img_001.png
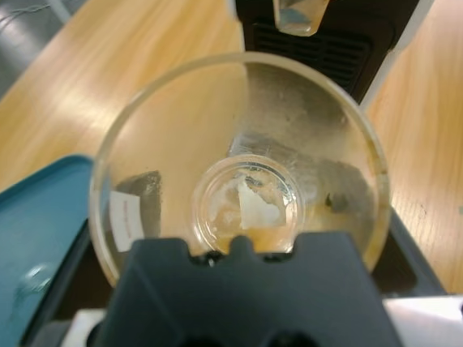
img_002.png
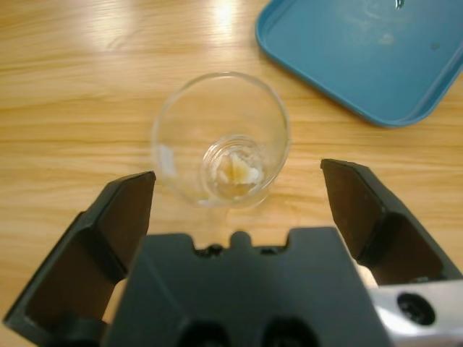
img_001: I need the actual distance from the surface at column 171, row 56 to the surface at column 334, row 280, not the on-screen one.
Around 31.9cm.
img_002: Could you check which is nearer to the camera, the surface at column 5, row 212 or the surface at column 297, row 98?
The surface at column 297, row 98, I think.
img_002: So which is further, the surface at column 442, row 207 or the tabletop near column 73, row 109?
The tabletop near column 73, row 109 is more distant.
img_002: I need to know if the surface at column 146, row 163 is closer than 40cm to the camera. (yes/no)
yes
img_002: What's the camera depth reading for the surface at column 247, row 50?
Looks like 20.7cm.
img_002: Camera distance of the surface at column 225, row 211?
Its depth is about 18.8cm.
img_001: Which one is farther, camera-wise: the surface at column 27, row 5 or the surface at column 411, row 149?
The surface at column 27, row 5 is deeper.
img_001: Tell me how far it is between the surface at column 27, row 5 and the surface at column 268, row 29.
About 251.2cm, straight-line.
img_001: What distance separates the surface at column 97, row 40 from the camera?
The camera is 33.4cm from the surface at column 97, row 40.
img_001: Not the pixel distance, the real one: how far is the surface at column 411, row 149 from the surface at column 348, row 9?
Straight line: 16.0cm.
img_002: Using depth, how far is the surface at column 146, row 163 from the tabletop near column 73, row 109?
Around 10.8cm.
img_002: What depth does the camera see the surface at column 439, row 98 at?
16.5cm from the camera.
